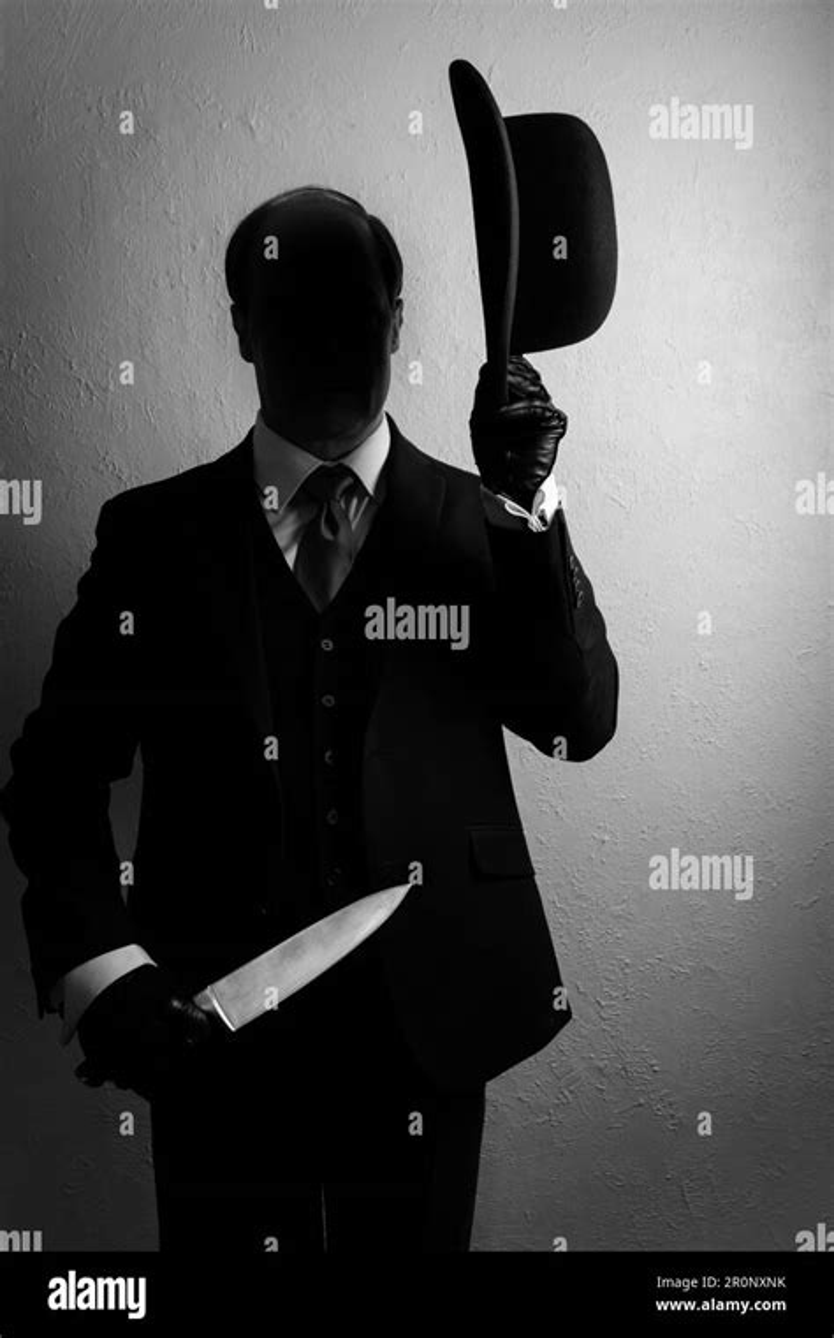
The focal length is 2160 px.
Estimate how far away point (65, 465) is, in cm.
222.9
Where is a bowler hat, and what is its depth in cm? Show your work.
Position in the image: (534, 222)
Opposite edges: (467, 60), (555, 345)
Span in pixels = sqrt((555 - 467)^2 + (345 - 60)^2) = 298 px
True span: about 26.9 cm
Distance = focal length * true span / span in pixels = 2160 * 26.9 / 298 = 195.0 cm
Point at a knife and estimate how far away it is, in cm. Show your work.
Position in the image: (296, 960)
Opposite edges: (204, 1011), (410, 886)
Span in pixels = sqrt((410 - 204)^2 + (1011 - 886)^2) = 241 px
True span: about 21.0 cm
Distance = focal length * true span / span in pixels = 2160 * 21.0 / 241 = 188.2 cm
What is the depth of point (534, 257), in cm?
194.3
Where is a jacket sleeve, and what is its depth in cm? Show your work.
Position in the image: (548, 645)
Opposite edges: (525, 527), (572, 761)
Span in pixels = sqrt((572 - 525)^2 + (761 - 527)^2) = 239 px
True span: about 20.7 cm
Distance = focal length * true span / span in pixels = 2160 * 20.7 / 239 = 187.1 cm
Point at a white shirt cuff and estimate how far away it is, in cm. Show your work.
Position in the image: (92, 983)
Opposite edges: (58, 1011), (138, 944)
Span in pixels = sqrt((138 - 58)^2 + (1011 - 944)^2) = 104 px
True span: about 9.2 cm
Distance = focal length * true span / span in pixels = 2160 * 9.2 / 104 = 191.1 cm
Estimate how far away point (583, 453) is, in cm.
223.7
